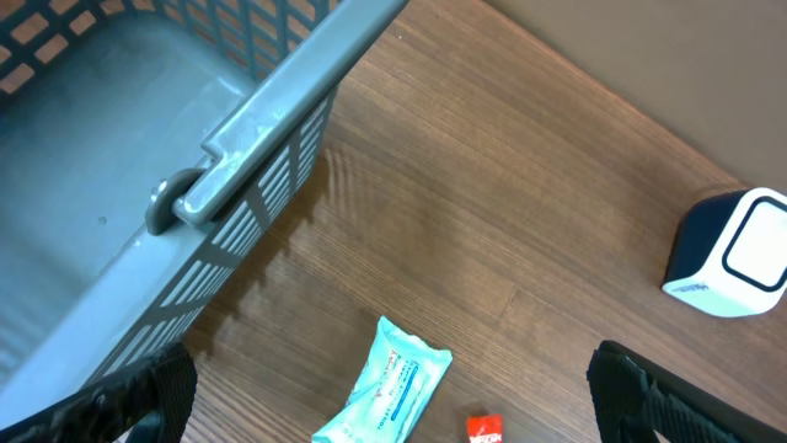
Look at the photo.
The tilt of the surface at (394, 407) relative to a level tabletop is 11°.
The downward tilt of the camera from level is 74°.
